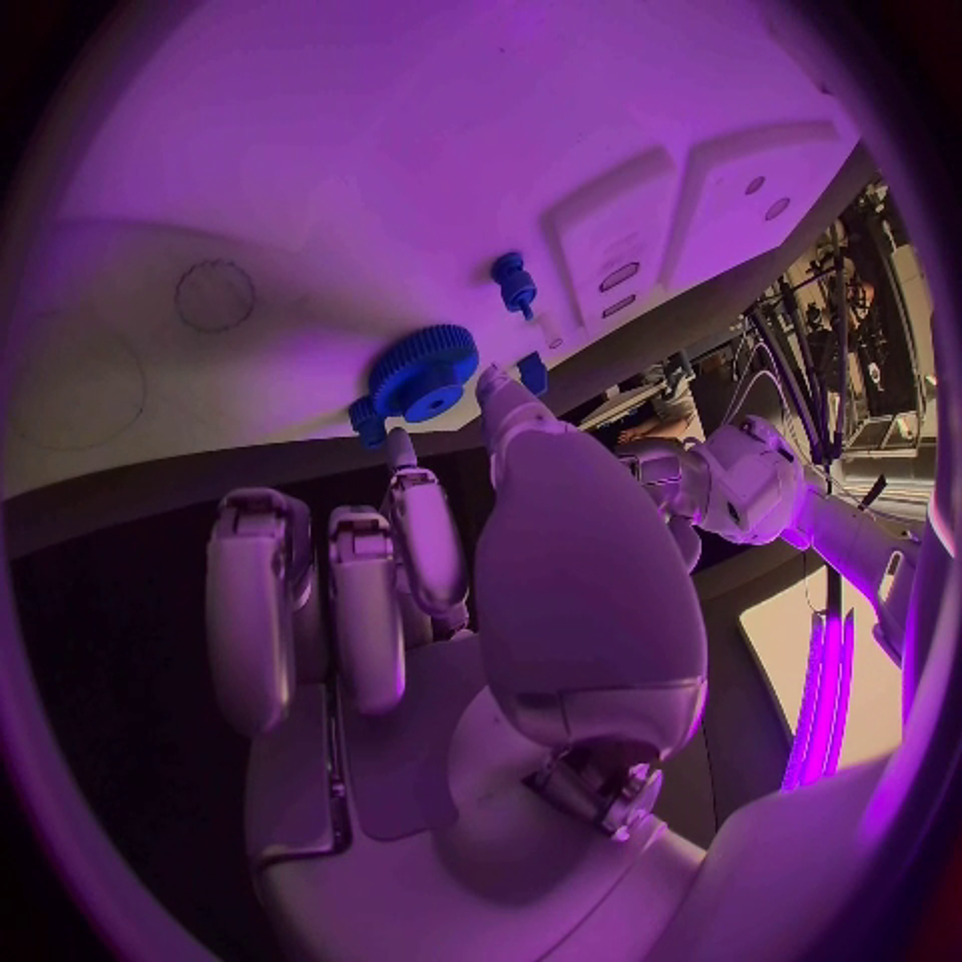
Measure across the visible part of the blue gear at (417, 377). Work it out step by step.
Physical size: about 5.7 cm
Edge pixels: (374, 400), (476, 348)
Size in pixels = sqrt((476 - 374)^2 + (400 - 348)^2) = 114 px
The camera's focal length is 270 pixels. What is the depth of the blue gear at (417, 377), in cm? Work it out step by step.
Depth = focal length * physical size / size in pixels = 270 * 5.7 / 114 = 13.5 cm
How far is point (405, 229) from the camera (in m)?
0.066
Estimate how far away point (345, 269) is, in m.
0.069
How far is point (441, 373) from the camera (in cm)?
13.1
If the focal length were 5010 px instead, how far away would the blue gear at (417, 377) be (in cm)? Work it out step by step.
Depth = focal length * physical size / size in pixels = 5010 * 5.7 / 114 = 250.5 cm
